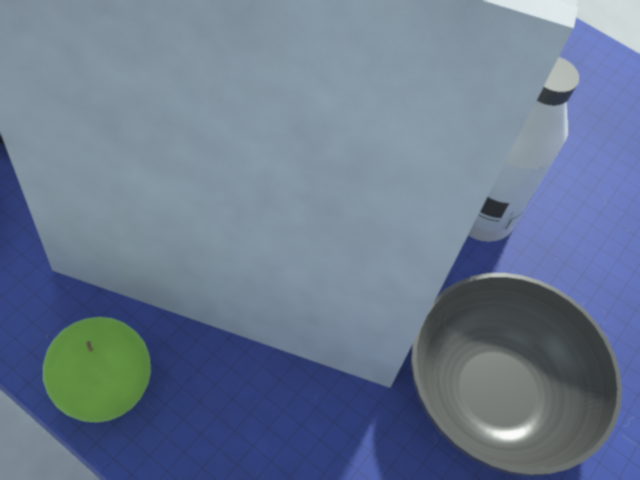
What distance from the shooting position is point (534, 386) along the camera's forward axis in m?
0.538

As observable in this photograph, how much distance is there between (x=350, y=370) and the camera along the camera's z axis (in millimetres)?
528

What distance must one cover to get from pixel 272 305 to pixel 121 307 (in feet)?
0.397

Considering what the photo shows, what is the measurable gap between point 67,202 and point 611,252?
407 mm

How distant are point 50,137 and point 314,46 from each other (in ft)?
0.588

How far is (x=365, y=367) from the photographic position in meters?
0.517

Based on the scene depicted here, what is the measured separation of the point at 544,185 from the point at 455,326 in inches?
6.51

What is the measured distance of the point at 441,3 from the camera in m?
0.263

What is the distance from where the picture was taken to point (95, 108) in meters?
0.375

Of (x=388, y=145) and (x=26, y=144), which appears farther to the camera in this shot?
(x=26, y=144)

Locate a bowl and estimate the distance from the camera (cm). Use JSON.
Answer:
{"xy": [516, 374], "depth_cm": 54.1}

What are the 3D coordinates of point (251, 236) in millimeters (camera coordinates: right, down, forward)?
(-37, -2, 426)

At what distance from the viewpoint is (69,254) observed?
51.9 centimetres

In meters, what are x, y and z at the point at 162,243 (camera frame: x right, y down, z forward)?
(-0.094, 0.002, 0.465)

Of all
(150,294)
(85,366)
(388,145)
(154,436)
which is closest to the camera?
(388,145)

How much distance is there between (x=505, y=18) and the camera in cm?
26.0

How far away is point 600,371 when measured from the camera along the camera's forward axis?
0.520 meters
